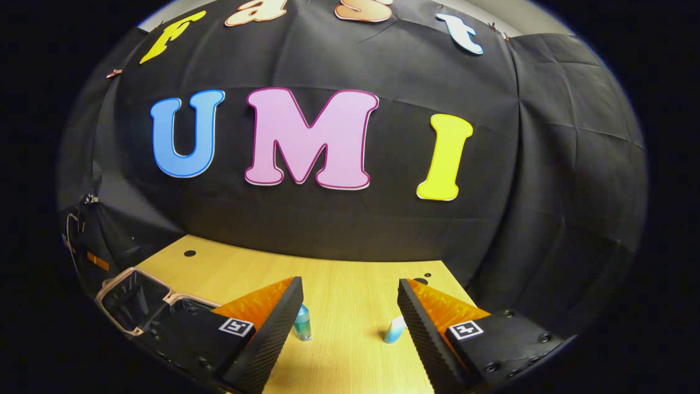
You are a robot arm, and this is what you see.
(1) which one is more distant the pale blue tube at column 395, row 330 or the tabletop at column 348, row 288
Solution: The tabletop.
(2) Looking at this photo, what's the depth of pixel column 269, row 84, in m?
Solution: Approx. 0.454 meters.
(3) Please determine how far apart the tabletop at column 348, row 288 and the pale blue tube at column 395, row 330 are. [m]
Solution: Approx. 0.258 meters.
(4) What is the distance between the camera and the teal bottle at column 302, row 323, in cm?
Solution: Approx. 29.6 centimeters.
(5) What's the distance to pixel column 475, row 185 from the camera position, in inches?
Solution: Approx. 24.2 inches.
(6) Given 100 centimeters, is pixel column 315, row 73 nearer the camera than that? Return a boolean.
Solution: True
